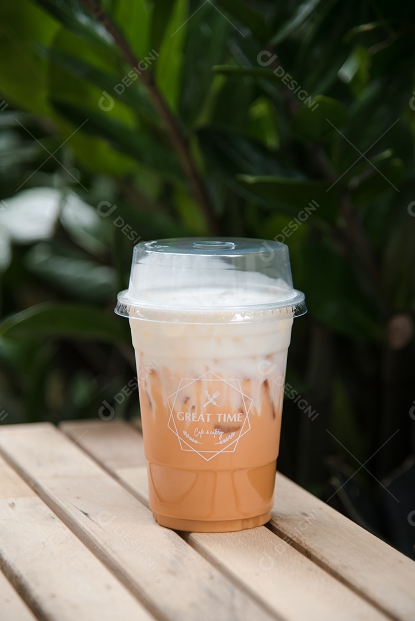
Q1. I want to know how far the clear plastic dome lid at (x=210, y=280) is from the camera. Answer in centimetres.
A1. 56.1 centimetres

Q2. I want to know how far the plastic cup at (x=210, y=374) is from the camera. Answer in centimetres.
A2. 54.7 centimetres

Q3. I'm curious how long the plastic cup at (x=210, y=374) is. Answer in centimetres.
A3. 14.8 centimetres

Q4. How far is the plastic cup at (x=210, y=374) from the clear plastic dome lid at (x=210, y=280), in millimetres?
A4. 50 millimetres

